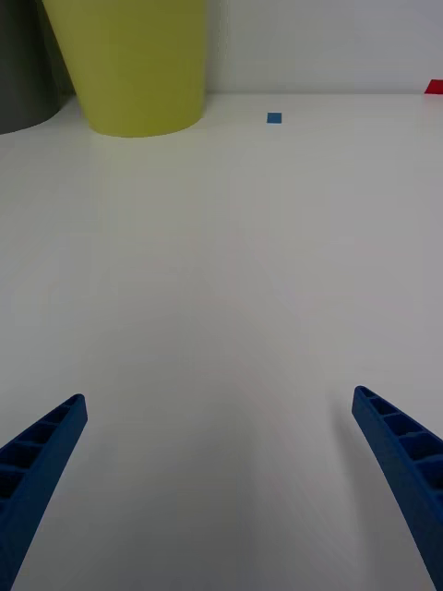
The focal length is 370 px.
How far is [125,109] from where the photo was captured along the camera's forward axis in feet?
1.35

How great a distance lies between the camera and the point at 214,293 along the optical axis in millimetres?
242

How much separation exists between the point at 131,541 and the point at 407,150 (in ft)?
1.44

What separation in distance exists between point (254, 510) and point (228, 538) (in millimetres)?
15

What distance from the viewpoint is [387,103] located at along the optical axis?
507 mm

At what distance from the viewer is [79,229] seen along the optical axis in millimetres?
299

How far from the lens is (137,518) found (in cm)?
14.8

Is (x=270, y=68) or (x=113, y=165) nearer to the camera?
(x=113, y=165)

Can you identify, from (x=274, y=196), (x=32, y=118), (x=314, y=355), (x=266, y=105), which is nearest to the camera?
(x=314, y=355)

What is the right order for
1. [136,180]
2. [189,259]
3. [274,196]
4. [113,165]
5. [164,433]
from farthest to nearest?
[113,165]
[136,180]
[274,196]
[189,259]
[164,433]

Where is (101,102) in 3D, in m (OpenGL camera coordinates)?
(-0.133, 0.225, -0.414)

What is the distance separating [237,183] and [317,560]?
301 millimetres

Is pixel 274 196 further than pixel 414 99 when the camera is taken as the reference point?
No

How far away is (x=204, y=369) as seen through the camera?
0.655 ft

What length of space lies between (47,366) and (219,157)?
28.5 cm

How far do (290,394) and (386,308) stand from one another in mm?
92

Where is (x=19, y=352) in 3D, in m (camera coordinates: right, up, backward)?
(-0.116, -0.032, -0.211)

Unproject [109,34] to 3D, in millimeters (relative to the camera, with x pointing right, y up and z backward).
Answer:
(-108, 262, -356)

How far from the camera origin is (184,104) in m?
0.43

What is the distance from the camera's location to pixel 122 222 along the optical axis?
1.004 ft

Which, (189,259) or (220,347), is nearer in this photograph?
(220,347)

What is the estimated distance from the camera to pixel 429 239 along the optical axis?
28.0 cm

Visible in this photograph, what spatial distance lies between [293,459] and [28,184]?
13.81 inches
